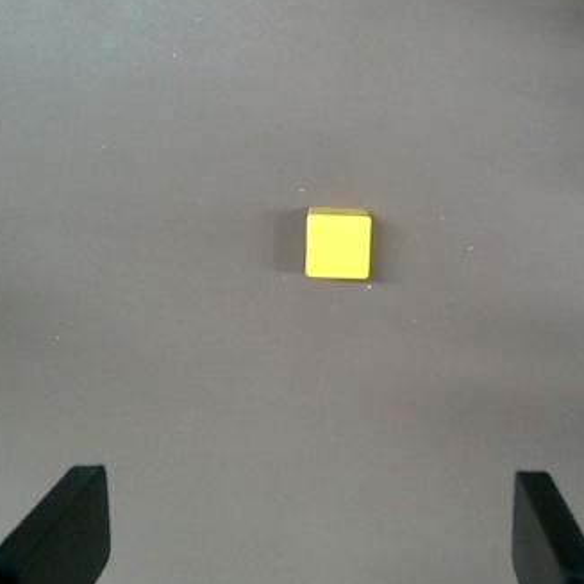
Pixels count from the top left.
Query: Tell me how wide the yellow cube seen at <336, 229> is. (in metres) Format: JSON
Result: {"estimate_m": 0.048}
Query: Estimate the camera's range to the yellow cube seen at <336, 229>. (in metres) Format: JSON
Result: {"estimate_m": 0.535}
